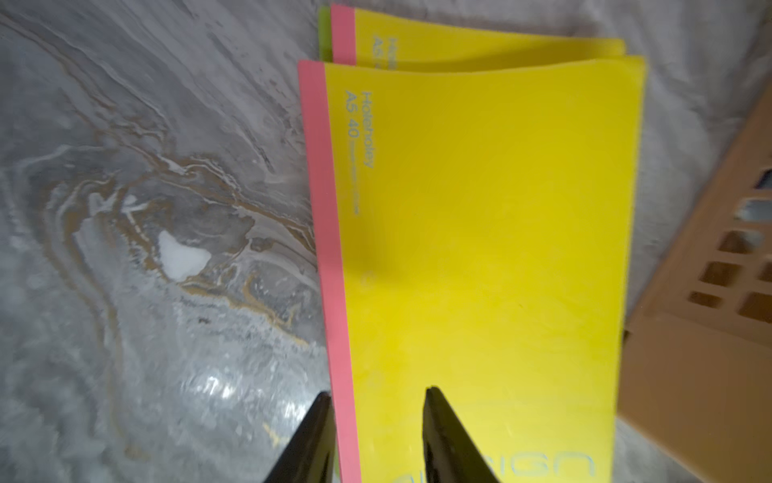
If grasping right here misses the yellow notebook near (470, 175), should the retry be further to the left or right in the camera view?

Right

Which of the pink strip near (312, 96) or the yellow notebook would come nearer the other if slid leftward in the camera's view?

The yellow notebook

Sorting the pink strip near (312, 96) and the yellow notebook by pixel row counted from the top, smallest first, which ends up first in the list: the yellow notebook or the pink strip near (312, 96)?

The pink strip

